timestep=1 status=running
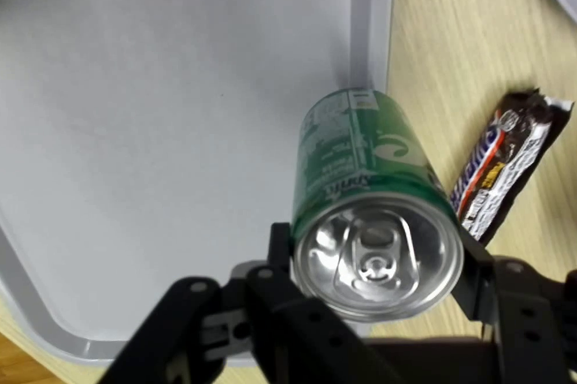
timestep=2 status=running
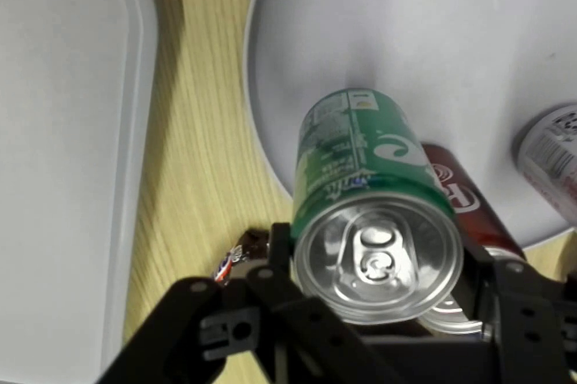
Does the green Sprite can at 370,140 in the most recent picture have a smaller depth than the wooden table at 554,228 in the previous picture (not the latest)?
yes
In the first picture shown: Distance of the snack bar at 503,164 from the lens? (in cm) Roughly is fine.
~25 centimeters
